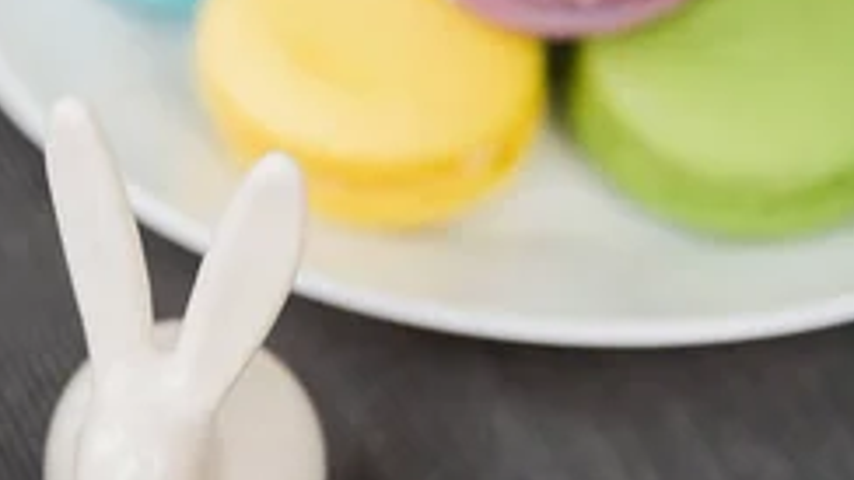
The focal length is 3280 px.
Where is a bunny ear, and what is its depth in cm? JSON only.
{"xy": [96, 236], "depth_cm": 37.3}
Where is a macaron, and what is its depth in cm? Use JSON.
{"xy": [365, 75], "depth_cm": 44.0}
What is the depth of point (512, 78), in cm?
44.4
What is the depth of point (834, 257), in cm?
43.6
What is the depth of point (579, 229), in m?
0.45
